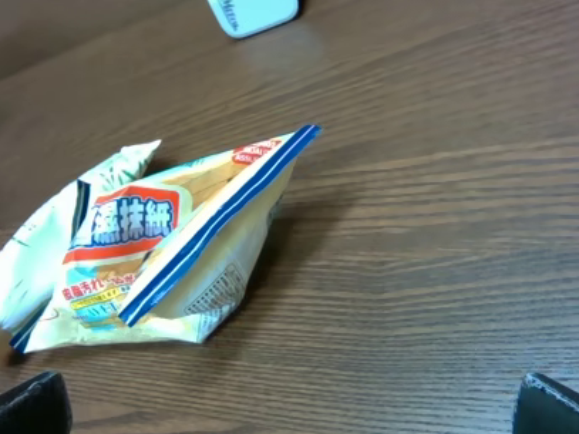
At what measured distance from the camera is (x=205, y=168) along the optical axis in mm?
268

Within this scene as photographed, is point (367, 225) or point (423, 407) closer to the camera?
point (423, 407)

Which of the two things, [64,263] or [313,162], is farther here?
[313,162]

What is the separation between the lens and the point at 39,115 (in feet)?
2.12

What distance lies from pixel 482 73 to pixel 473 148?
66mm

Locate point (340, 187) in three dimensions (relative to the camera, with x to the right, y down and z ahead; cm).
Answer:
(3.3, -1.9, 29.6)

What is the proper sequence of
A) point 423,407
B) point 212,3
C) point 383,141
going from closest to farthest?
point 423,407 < point 383,141 < point 212,3

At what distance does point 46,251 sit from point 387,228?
249 millimetres

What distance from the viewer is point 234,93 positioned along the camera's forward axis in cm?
43.2

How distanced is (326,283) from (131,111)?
355mm

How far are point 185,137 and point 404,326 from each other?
282 millimetres

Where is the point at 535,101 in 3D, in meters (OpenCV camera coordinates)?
(0.143, -0.067, 0.268)

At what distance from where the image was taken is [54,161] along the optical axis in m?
0.53

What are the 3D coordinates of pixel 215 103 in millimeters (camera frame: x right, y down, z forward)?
(-69, -107, 436)

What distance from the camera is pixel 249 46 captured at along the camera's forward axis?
0.48 m

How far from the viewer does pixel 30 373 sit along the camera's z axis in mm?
324

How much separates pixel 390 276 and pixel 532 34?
7.66 inches

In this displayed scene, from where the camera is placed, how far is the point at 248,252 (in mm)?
254

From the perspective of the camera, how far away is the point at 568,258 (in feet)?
0.68

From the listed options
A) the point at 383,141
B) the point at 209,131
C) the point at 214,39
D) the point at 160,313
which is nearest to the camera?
the point at 160,313

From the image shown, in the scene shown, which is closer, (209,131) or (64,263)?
(64,263)

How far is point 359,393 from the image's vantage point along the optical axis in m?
0.21

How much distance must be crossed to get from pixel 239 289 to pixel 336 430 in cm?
9.0
